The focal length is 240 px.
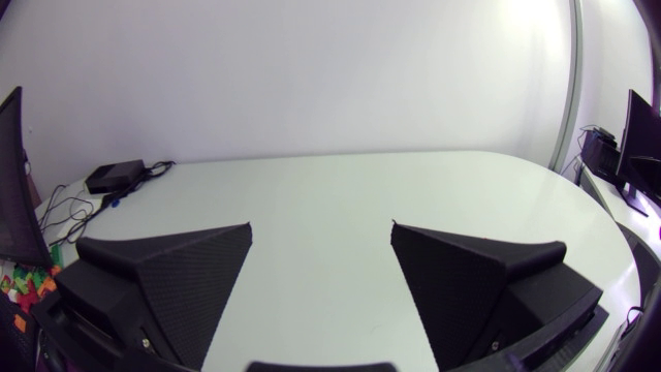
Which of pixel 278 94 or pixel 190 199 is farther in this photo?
pixel 278 94

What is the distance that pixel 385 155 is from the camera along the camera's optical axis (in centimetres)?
73.9

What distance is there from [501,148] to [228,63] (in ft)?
3.691

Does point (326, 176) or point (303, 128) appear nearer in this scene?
point (326, 176)

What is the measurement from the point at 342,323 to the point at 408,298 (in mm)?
110

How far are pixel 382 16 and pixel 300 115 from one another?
0.393 m

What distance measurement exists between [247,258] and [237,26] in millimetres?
581

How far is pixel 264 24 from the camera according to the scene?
544 millimetres

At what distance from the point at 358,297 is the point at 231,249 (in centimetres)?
29.6

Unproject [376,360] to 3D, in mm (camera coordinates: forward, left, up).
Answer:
(220, -73, -246)

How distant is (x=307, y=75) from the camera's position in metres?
0.631

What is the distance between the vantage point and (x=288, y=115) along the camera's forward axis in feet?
2.240

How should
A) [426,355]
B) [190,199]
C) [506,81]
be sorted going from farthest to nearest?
1. [506,81]
2. [190,199]
3. [426,355]

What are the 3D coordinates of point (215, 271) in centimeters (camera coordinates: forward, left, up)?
(6.8, 3.5, -3.5)

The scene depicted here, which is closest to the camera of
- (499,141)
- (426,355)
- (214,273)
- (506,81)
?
(214,273)

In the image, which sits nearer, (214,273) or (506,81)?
(214,273)

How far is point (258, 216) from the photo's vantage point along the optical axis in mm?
485

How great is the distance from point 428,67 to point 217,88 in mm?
653

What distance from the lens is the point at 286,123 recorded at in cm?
69.3

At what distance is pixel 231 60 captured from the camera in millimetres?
582

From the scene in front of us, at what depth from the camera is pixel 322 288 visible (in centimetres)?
33.1

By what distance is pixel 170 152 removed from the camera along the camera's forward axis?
0.688 m

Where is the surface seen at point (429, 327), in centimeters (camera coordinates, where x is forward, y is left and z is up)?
(6.7, -4.2, -6.0)
